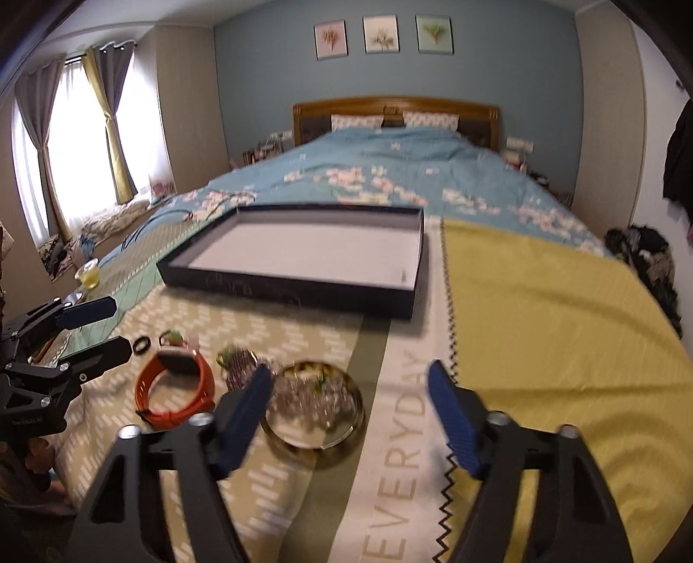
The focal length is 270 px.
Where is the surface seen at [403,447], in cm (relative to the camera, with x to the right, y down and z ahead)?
(3.1, 8.2, 13.1)

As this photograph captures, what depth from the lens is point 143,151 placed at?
68.80 inches

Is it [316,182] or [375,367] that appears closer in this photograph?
[375,367]

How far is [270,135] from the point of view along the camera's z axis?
227.7cm

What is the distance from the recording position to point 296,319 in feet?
0.730

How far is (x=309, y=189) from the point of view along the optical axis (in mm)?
663

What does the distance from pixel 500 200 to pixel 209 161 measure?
278.3cm

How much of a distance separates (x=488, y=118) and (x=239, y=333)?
235.5 cm

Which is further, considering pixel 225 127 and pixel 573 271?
pixel 225 127

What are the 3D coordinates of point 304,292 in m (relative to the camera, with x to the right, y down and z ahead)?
(-0.036, -0.006, 0.222)

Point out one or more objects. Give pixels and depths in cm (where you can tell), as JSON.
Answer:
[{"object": "rubbery orange strap", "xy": [173, 390], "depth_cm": 16.5}, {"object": "glossy round bangle", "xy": [314, 407]}]

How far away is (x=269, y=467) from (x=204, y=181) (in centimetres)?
296.5

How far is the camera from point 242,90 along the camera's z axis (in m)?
1.986

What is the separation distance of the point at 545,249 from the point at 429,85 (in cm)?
220.4

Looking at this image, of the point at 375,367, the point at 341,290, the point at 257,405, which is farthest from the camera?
the point at 341,290

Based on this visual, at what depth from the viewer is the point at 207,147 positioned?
2206 millimetres

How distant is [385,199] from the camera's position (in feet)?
2.100

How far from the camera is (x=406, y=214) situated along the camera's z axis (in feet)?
1.112
